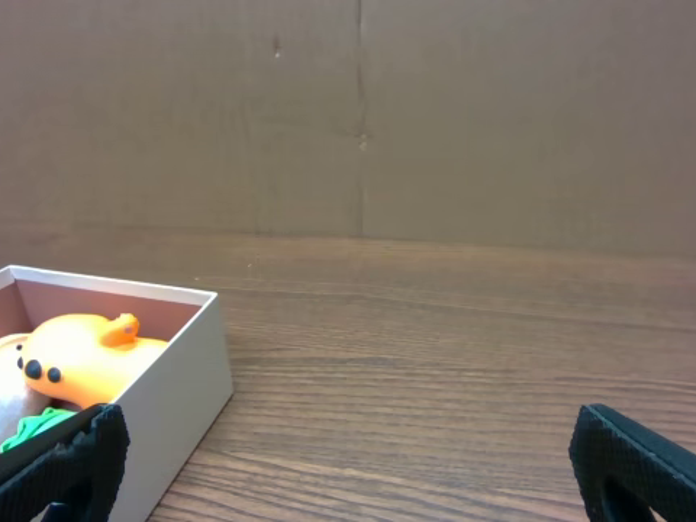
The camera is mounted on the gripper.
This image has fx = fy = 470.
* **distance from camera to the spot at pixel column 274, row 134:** 0.597 metres
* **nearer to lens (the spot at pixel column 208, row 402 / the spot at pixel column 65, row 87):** the spot at pixel column 208, row 402
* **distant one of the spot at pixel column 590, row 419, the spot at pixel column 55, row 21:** the spot at pixel column 55, row 21
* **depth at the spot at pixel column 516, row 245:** 0.610 metres
